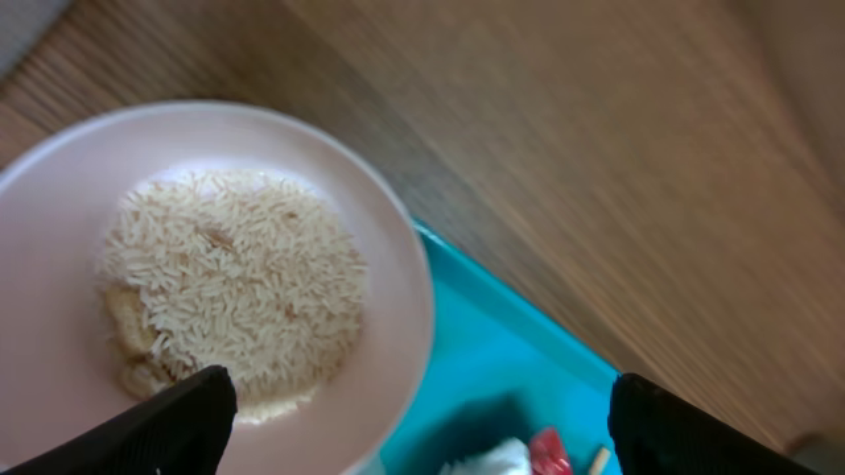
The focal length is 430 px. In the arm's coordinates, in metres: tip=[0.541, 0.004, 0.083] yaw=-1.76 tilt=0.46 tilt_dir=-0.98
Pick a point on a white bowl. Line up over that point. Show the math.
White bowl: at (321, 436)
Where the gripper would land: (361, 307)
Error right in the picture ≈ -0.016 m
Error up in the picture ≈ -0.042 m
Picture right, in the arm's axes = (cos(yaw), sin(yaw)) = (cos(-1.76), sin(-1.76)) = (-0.188, -0.982)
Picture up, in the arm's axes = (-sin(yaw), cos(yaw)) = (0.982, -0.188)
Move = error right · picture right + error up · picture up = -0.016 · (-0.188, -0.982) + (-0.042) · (0.982, -0.188) = (-0.038, 0.024) m
New position = tip + move = (0.541, 0.004) + (-0.038, 0.024) = (0.503, 0.028) m
Distance to move = √((-0.038)² + 0.024²) = 0.045 m
Lined up already (within 0.02 m)? 0.045 ≥ 0.02, so no
